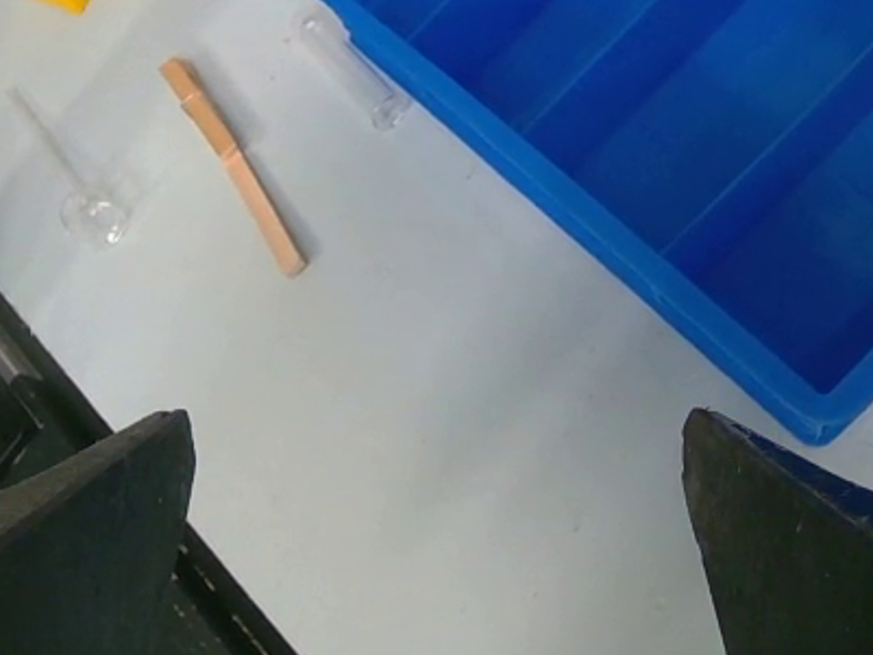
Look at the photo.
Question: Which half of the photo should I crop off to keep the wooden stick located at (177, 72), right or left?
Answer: right

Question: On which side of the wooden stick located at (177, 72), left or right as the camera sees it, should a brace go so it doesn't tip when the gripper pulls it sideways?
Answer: right

